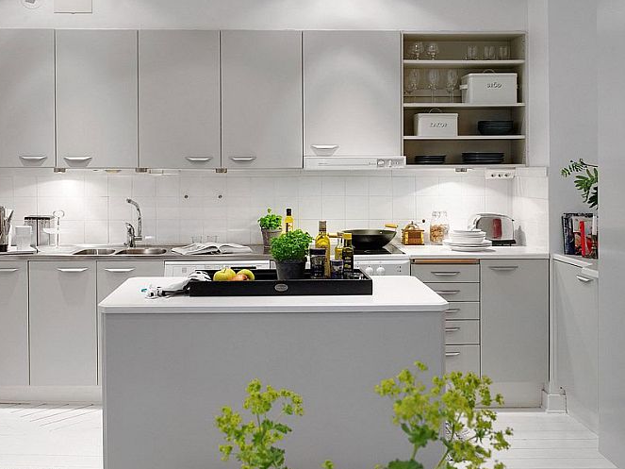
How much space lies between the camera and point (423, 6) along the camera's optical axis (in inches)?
200

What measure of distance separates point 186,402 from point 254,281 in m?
0.50

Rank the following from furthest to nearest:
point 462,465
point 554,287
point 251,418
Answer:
point 554,287 → point 462,465 → point 251,418

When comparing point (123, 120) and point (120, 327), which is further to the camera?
point (123, 120)

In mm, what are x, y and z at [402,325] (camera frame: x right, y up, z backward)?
(317, -320, -2810)

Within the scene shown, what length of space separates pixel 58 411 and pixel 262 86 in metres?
2.37

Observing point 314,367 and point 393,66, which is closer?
point 314,367

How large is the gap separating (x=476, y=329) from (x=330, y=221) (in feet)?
4.17

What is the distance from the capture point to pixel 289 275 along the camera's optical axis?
3.04m

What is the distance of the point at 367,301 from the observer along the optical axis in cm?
286

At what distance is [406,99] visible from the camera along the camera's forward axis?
17.4ft

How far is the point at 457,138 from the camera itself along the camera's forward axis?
511cm

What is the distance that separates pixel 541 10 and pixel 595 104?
0.67 m

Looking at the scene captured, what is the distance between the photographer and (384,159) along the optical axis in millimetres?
5056

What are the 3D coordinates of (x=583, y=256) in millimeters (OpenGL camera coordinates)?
(1557, -124, -4572)

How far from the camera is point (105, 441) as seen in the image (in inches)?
109

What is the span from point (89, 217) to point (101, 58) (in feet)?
3.63

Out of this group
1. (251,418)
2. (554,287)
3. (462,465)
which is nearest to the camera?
(251,418)

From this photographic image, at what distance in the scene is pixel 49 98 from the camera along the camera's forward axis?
194 inches

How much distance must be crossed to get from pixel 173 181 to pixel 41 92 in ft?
3.43

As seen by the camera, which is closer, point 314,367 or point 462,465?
point 314,367

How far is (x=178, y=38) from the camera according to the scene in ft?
16.2

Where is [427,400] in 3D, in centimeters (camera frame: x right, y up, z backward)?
(18, -26, -125)
